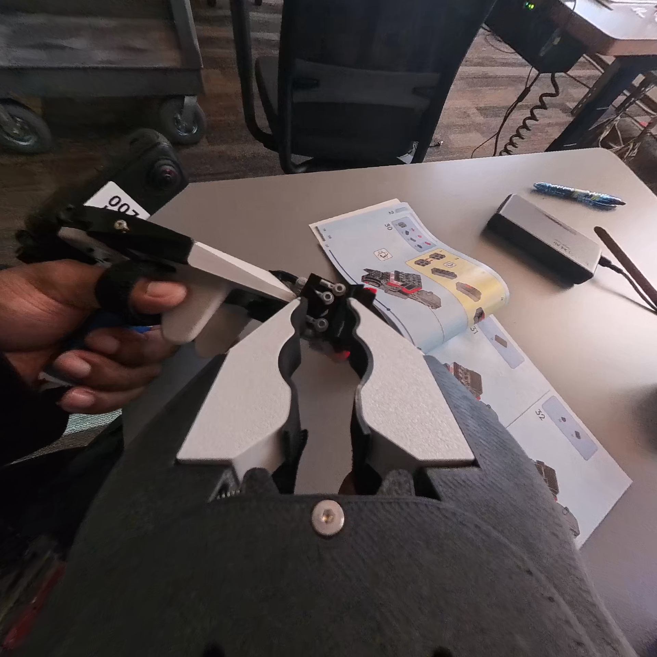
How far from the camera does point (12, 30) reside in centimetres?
122.2

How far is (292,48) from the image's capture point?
0.615 meters

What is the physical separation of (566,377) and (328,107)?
0.840 metres

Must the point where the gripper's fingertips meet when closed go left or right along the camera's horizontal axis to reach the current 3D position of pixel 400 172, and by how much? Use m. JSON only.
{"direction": "right", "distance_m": 0.098}

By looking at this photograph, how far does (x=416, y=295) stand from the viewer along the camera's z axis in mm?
254

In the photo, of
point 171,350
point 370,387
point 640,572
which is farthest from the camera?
point 640,572

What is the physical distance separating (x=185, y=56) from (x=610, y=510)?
1.808 m

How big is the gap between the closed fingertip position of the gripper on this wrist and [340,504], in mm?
112

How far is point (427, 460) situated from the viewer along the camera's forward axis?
6.4 cm

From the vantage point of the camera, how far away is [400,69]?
70.6 cm

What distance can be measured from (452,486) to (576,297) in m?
0.382

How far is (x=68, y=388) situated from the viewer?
0.168 m

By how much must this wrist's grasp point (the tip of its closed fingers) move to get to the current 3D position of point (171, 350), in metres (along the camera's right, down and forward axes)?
(-0.109, 0.031, 0.041)

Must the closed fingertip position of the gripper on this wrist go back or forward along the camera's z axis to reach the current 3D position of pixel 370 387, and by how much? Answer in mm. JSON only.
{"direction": "back", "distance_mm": 69}

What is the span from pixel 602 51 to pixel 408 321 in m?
1.030

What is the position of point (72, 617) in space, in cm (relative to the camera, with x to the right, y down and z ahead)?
(-3.9, 4.4, 4.2)

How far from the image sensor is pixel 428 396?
0.081m

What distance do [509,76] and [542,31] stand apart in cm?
235.5

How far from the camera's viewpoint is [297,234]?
0.990 feet

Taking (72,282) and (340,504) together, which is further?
(72,282)

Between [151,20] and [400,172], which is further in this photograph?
[151,20]

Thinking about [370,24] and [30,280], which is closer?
[30,280]

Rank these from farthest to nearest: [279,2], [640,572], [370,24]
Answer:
1. [279,2]
2. [370,24]
3. [640,572]

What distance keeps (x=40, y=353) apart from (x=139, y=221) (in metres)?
0.099

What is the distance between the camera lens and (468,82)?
2256 millimetres

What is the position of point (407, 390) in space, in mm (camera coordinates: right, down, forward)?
(24, 19, 83)

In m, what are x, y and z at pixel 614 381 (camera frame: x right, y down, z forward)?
(0.295, 0.055, 0.285)
